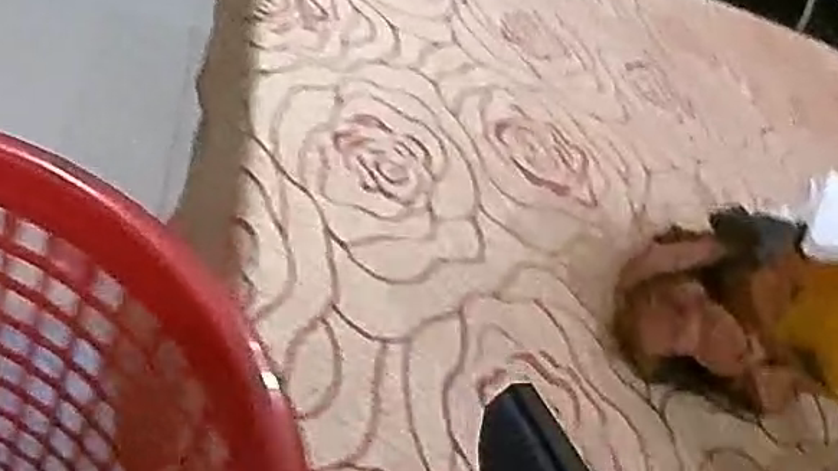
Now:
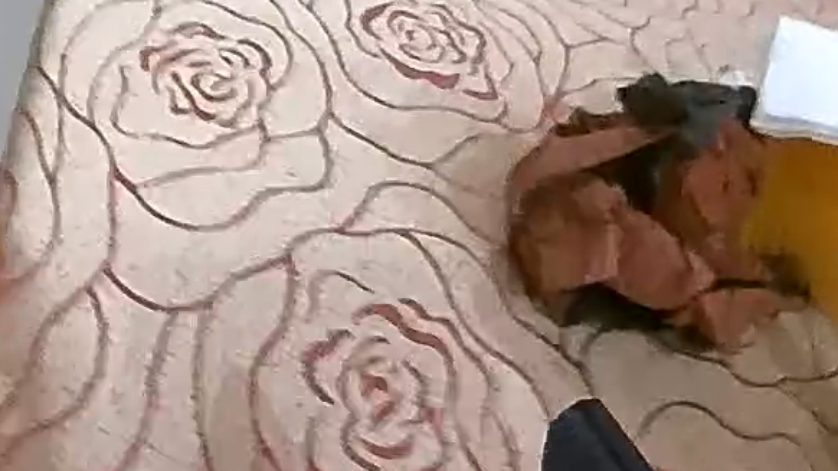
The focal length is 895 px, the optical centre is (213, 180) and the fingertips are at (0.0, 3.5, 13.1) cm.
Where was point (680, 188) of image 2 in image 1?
[745, 290]
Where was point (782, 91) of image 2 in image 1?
[825, 227]
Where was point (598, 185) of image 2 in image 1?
[688, 282]
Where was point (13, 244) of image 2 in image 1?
[262, 278]
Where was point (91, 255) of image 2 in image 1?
[320, 293]
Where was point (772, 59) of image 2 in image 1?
[819, 203]
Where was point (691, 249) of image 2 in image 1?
[753, 336]
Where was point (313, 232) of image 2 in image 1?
[475, 294]
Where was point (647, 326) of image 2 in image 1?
[708, 389]
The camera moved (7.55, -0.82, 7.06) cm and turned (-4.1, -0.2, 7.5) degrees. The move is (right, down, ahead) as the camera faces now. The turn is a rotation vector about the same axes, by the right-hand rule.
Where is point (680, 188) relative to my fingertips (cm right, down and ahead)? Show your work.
Match in image 1: (745, 290)
Lens distortion: too large to triangulate
Estimated depth ≈ 21.6 cm
Right of the camera ≈ 12.5 cm
Down from the camera ≈ 0.2 cm
From the fingertips = (right, down, depth) - fingertips = (12.5, 0.2, 21.6) - (0.0, 3.5, 13.1) = (12.5, -3.3, 8.5) cm
If I closed now, would that point be between the fingertips? no
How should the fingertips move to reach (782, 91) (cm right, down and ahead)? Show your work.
Match in image 1: (825, 227)
Lens distortion: too large to triangulate
Estimated depth ≈ 20.1 cm
Right of the camera ≈ 15.0 cm
Down from the camera ≈ -2.3 cm
From the fingertips = (right, down, depth) - fingertips = (15.0, -2.3, 20.1) - (0.0, 3.5, 13.1) = (15.0, -5.8, 7.0) cm
If I closed now, would that point be between the fingertips? no
